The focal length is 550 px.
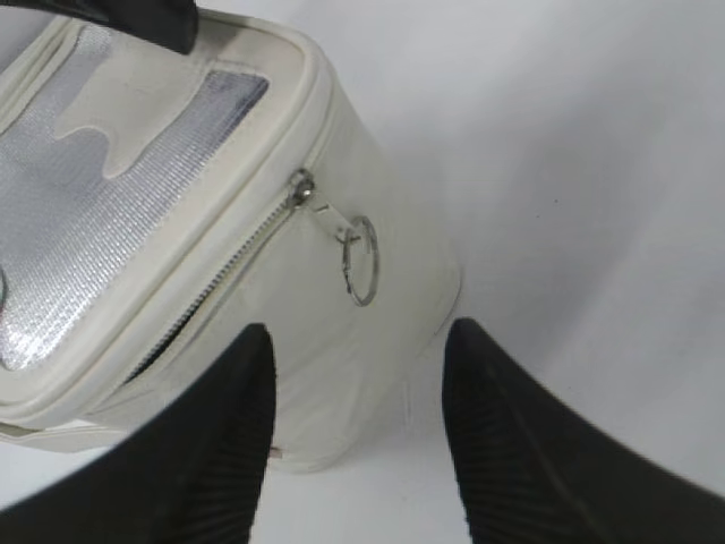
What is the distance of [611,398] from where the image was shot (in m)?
0.22

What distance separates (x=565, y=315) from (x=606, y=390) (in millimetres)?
35

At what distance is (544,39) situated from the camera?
32.3 centimetres

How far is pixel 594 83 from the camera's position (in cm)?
29.5

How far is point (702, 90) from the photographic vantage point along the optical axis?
0.27 metres

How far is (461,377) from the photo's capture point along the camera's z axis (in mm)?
103

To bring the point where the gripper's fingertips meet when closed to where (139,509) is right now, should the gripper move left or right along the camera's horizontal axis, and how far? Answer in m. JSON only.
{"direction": "left", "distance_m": 0.023}

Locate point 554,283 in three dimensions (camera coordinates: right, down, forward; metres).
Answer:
(0.085, 0.015, 0.251)

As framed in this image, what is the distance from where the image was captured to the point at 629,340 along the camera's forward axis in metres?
0.23

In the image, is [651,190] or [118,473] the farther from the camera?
[651,190]

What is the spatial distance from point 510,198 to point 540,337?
0.07 meters

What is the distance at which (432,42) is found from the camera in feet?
1.18

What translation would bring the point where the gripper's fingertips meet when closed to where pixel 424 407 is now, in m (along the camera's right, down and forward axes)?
(0.028, 0.044, 0.128)

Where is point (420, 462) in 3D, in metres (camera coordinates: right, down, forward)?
(0.024, 0.090, 0.237)

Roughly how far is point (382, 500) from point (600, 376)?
104mm

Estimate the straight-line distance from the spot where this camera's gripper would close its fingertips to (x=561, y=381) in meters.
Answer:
0.14

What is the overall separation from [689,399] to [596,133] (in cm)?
13.5

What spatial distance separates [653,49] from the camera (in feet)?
0.95

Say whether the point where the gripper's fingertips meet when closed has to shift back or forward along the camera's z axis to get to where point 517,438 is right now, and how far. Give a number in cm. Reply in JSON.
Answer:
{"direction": "back", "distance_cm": 4.5}

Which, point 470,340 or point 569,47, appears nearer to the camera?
point 470,340

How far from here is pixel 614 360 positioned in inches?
8.93

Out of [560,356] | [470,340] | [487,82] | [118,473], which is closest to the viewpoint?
[118,473]

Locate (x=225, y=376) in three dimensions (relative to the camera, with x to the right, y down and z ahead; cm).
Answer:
(-2.3, 2.1, 9.3)

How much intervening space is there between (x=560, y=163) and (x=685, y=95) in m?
0.07

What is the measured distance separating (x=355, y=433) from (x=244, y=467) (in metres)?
0.16

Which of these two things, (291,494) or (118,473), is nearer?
(118,473)

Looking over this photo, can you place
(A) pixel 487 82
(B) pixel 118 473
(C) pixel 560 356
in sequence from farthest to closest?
(A) pixel 487 82
(C) pixel 560 356
(B) pixel 118 473
